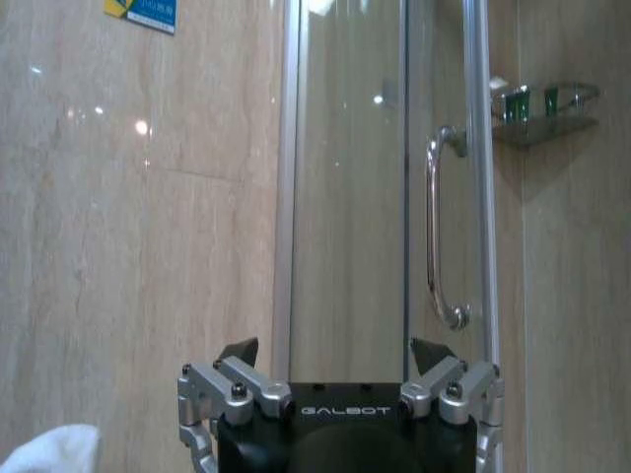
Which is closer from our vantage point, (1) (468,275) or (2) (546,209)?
(1) (468,275)

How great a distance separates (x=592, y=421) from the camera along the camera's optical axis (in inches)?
35.48

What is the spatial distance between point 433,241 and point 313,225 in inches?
13.86

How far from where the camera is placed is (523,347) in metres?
1.08

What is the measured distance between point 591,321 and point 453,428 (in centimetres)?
108.1

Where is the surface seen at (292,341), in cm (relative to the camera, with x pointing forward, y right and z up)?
(68.5, -5.5, -16.3)

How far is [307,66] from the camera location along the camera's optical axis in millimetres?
738

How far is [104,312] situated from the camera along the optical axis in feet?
1.90

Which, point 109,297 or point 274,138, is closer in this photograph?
point 109,297

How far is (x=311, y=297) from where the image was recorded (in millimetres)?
643

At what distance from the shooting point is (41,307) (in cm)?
54.2

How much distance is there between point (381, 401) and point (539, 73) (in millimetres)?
1285

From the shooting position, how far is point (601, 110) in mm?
918

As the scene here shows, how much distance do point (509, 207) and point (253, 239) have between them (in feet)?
2.93

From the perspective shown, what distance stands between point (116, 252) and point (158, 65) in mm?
290

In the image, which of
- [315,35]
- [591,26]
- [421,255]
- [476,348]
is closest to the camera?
[476,348]

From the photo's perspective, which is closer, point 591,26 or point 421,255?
point 421,255

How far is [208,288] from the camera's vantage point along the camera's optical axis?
2.148 ft

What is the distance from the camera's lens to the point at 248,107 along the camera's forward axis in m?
0.71

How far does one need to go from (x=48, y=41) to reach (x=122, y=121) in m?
0.15

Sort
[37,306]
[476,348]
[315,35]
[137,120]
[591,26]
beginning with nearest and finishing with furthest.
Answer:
1. [476,348]
2. [37,306]
3. [137,120]
4. [315,35]
5. [591,26]

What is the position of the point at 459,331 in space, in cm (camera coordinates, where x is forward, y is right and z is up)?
(33.5, 14.9, -7.3)

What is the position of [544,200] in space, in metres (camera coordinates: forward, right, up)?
(1.050, 0.750, 0.096)
